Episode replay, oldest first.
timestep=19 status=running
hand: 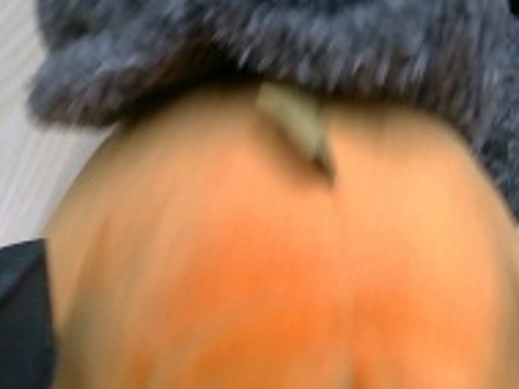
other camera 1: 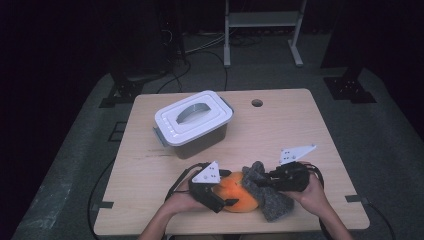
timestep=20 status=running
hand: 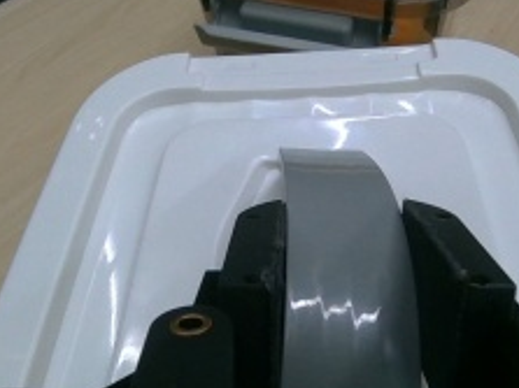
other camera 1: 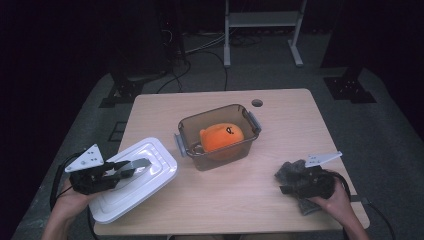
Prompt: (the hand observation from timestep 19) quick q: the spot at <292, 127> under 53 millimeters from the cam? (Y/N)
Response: N

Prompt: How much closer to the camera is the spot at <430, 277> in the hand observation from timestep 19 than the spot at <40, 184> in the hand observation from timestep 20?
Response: 259 millimeters

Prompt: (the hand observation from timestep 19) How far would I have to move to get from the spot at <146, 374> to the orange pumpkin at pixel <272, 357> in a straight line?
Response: 19 millimeters

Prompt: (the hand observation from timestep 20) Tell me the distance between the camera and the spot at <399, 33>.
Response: 240 millimeters

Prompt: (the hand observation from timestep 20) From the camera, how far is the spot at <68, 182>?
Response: 169 millimeters

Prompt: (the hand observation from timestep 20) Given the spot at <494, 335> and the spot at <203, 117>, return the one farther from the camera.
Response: The spot at <203, 117>

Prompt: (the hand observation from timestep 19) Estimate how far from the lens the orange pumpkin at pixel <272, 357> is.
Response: 87 millimeters

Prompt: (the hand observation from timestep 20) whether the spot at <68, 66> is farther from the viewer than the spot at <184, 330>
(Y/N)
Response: Y

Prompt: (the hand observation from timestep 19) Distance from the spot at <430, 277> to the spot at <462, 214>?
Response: 11 millimeters

